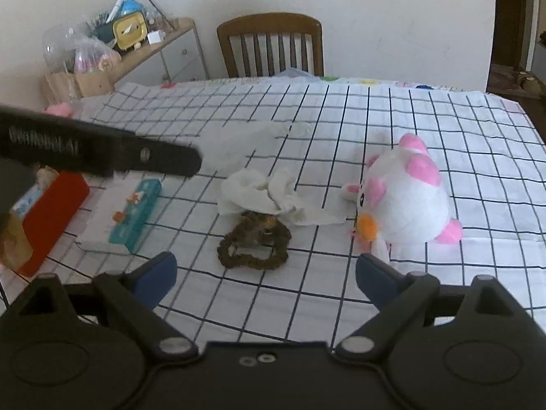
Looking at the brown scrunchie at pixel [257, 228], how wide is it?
6.6 cm
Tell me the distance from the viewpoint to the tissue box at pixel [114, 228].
33.3 cm
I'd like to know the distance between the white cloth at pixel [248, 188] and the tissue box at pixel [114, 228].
17.1 cm
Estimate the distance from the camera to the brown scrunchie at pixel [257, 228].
29.6 cm
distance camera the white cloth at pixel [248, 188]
31.1 cm
